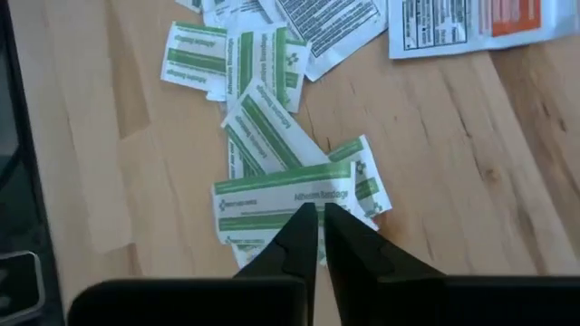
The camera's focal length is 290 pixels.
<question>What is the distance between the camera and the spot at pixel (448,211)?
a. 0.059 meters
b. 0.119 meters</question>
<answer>b</answer>
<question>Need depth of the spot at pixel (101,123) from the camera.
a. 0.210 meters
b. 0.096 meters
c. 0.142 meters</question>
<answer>a</answer>
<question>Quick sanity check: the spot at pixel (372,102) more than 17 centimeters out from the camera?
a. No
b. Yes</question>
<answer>a</answer>
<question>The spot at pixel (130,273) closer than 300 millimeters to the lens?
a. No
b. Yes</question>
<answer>b</answer>
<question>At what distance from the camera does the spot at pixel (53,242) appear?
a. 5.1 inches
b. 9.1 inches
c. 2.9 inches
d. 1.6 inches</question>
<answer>b</answer>
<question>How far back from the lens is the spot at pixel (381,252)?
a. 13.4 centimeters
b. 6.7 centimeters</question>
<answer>b</answer>
